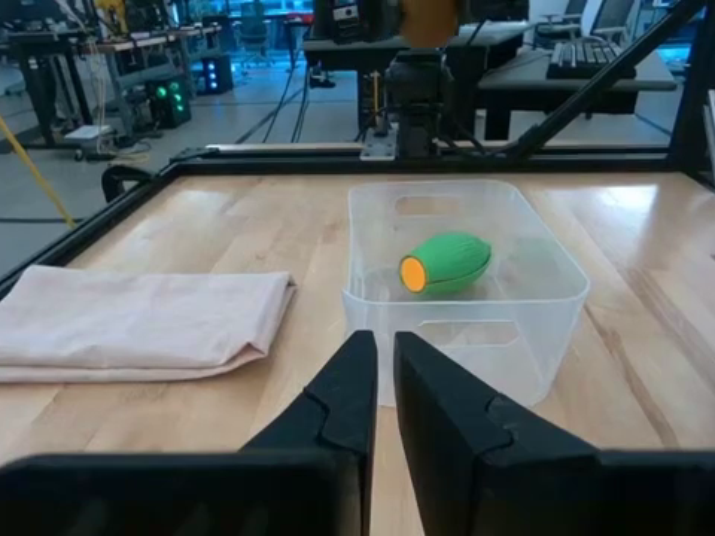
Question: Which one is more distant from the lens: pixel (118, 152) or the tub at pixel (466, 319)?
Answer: My answer is pixel (118, 152).

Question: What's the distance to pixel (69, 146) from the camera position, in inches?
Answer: It's roughly 144.5 in from the lens.

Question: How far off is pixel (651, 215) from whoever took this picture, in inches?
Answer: The depth is 21.1 in.

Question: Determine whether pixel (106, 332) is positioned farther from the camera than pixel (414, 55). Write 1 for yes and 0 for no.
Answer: 0

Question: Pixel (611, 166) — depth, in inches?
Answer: The depth is 26.1 in.

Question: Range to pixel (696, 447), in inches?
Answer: Close to 10.8 in.

